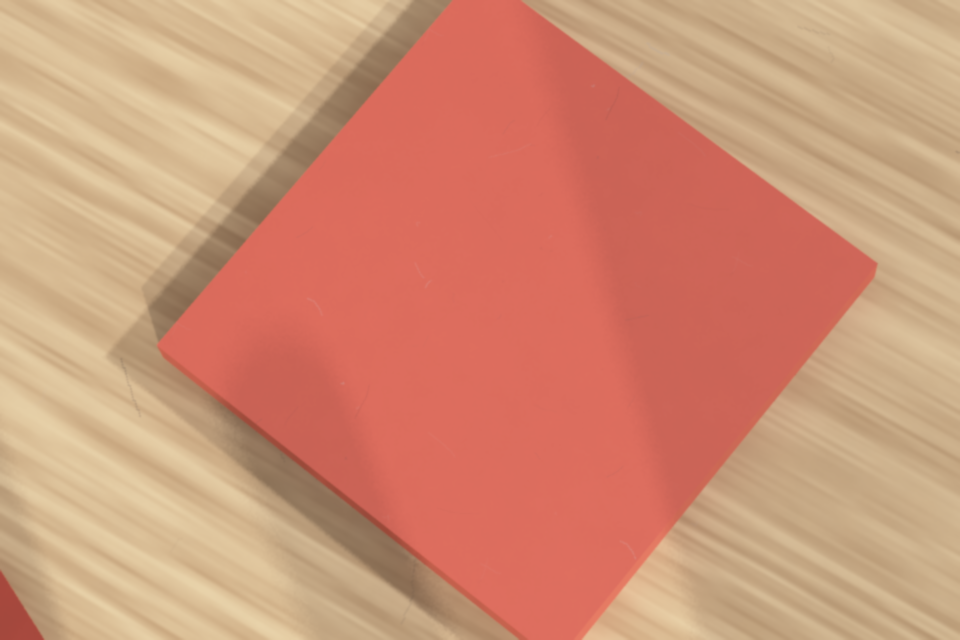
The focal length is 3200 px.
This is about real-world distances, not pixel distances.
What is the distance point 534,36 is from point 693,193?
4.7 cm

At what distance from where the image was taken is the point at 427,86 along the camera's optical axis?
658mm

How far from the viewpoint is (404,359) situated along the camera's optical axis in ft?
2.107

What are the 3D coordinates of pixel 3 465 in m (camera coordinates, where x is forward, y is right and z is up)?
(0.650, -0.097, -0.030)

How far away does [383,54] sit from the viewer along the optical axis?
671mm

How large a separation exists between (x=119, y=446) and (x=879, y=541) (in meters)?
0.154

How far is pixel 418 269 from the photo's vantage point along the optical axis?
647mm

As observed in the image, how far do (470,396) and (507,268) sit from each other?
0.028 metres

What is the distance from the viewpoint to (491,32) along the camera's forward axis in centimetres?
66.1

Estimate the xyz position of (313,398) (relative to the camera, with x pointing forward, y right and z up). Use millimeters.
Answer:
(641, -33, -16)

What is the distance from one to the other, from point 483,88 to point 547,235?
0.113 feet

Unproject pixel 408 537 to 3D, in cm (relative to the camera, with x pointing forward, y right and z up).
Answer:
(63.2, -1.4, -4.3)

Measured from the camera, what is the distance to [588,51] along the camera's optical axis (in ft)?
2.161

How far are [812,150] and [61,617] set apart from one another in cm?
18.0

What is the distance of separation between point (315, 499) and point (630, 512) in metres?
0.064

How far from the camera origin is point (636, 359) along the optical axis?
2.099ft

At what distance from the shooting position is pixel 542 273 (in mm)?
646

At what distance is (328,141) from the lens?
2.185 ft
